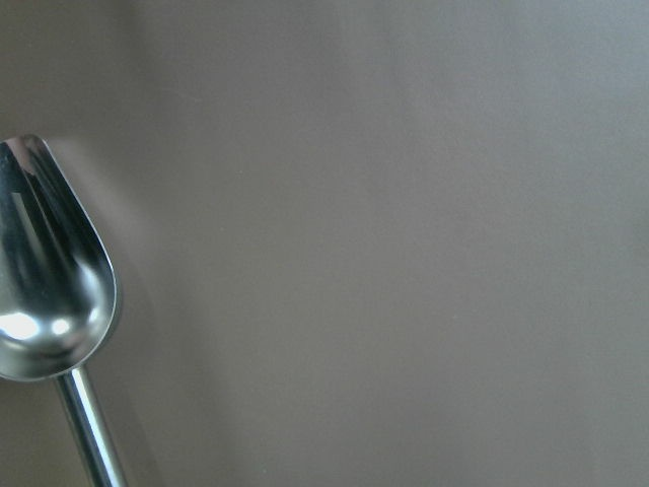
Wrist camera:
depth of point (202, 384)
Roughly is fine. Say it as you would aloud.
thirty-two centimetres
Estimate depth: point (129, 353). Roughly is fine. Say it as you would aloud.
thirty-two centimetres
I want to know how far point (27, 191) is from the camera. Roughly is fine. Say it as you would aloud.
twenty-eight centimetres
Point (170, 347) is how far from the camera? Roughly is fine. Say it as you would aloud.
thirty-two centimetres
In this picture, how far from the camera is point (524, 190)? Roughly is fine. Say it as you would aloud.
thirty-two centimetres
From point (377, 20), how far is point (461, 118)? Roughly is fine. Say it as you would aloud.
eight centimetres
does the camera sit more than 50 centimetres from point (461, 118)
nope
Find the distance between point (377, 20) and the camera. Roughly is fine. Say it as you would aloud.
thirty centimetres
